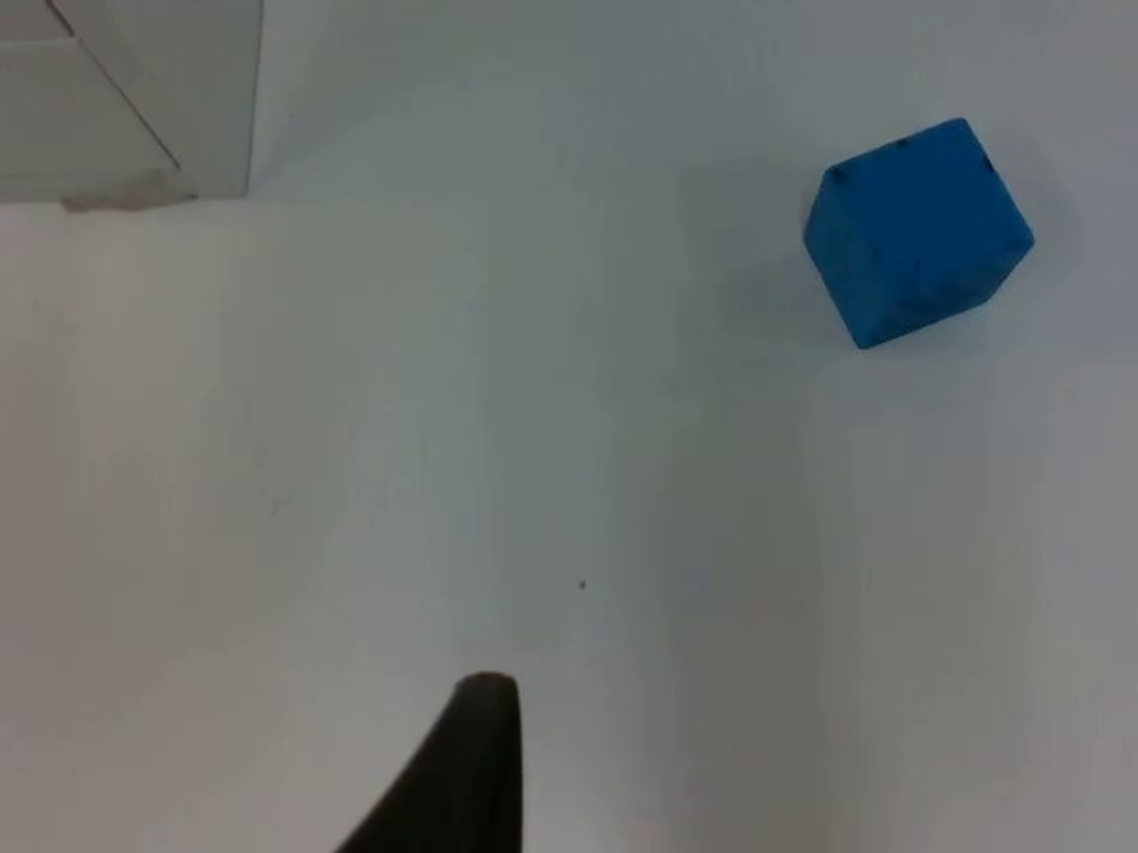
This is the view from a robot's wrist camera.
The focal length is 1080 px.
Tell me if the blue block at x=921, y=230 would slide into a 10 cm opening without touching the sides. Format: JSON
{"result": true}
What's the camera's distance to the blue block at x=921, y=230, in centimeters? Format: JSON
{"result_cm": 34.5}
